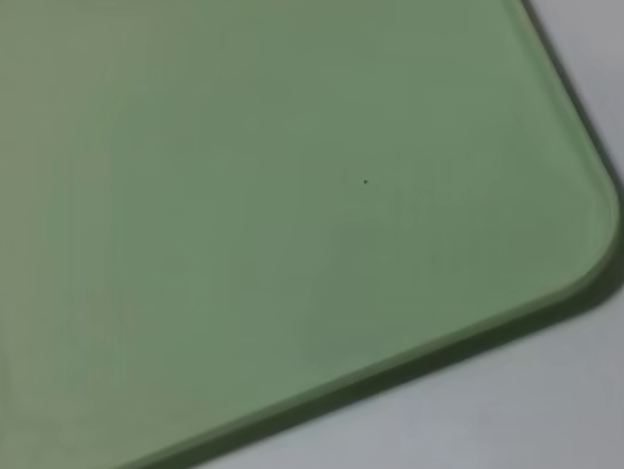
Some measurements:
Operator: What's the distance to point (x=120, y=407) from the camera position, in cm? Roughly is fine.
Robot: About 44 centimeters.
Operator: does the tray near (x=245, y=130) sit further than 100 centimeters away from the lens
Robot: Nope
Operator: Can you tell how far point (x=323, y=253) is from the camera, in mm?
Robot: Approximately 442 millimeters.
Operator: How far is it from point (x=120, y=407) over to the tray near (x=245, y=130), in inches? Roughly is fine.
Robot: About 5 inches, straight-line.
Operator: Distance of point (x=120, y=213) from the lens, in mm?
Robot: Point (x=120, y=213) sits about 489 millimeters away.
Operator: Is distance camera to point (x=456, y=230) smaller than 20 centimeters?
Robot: Nope
